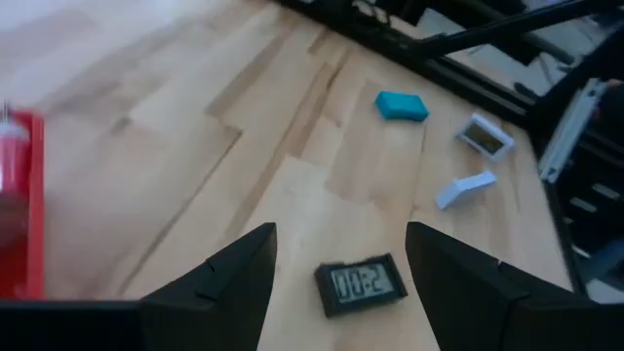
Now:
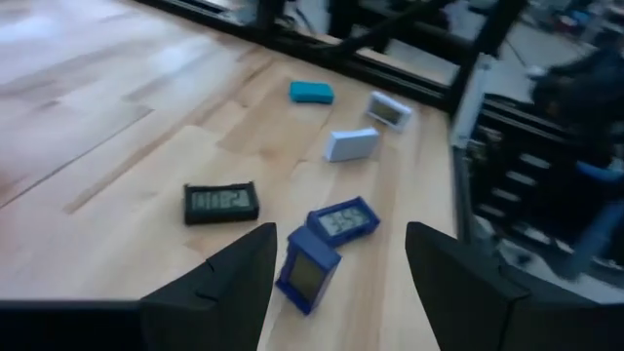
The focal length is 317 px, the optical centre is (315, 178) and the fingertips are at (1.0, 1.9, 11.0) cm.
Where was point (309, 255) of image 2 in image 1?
out of view
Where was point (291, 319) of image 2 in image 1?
out of view
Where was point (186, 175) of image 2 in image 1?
[306, 236]
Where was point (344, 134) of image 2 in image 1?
[466, 182]
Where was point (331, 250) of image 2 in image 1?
out of view
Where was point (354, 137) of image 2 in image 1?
[475, 187]
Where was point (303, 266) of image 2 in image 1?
out of view
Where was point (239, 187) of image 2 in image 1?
[375, 261]
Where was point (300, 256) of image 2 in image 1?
out of view
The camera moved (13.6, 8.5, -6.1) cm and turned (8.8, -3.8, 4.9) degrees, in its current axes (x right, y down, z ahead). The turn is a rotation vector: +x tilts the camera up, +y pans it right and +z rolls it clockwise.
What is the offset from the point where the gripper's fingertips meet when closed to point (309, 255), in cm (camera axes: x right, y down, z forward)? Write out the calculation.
In image 1: out of view, so can't triangulate
Depth ≈ 20.1 cm
Right of the camera = (x - centre x) * depth / focal length = (309 - 315) * 20.1 / 317 = -0.4 cm
Down from the camera = (y - centre y) * depth / focal length = (255 - 178) * 20.1 / 317 = 4.9 cm
From the fingertips = (right, down, depth) - fingertips = (-0.4, 4.9, 20.1) - (1.0, 1.9, 11.0) = (-1.4, 3.0, 9.1) cm
Would the fingertips close on that exact spot? no
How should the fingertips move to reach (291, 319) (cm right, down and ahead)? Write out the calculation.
In image 1: out of view, so can't triangulate
Depth ≈ 22.3 cm
Right of the camera = (x - centre x) * depth / focal length = (291 - 315) * 22.3 / 317 = -1.7 cm
Down from the camera = (y - centre y) * depth / focal length = (319 - 178) * 22.3 / 317 = 9.9 cm
From the fingertips = (right, down, depth) - fingertips = (-1.7, 9.9, 22.3) - (1.0, 1.9, 11.0) = (-2.7, 8.0, 11.3) cm
Would the fingertips close on that exact spot? no
